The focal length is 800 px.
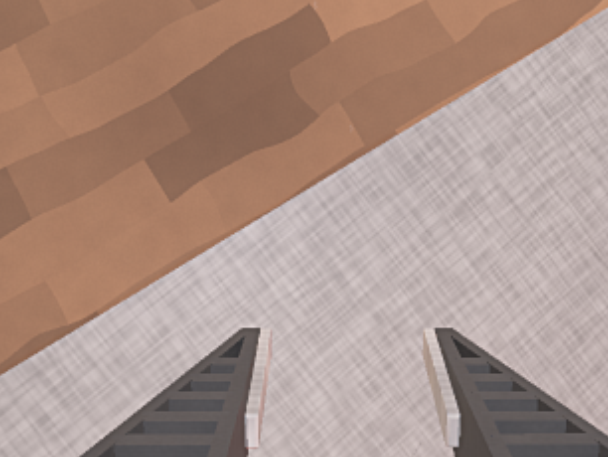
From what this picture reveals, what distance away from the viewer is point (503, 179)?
26.4 centimetres

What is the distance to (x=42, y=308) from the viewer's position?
0.792 ft

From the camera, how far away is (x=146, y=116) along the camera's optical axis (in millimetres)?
247

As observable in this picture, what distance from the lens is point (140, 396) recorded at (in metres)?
0.245

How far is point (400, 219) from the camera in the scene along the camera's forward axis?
0.848 ft

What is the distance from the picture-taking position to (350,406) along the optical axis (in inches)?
10.03

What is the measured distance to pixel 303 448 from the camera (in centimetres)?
25.2

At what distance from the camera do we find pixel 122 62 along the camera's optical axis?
0.246 metres

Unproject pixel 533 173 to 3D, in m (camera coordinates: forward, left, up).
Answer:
(0.266, -0.077, 0.018)

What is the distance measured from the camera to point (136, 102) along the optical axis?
0.247 m
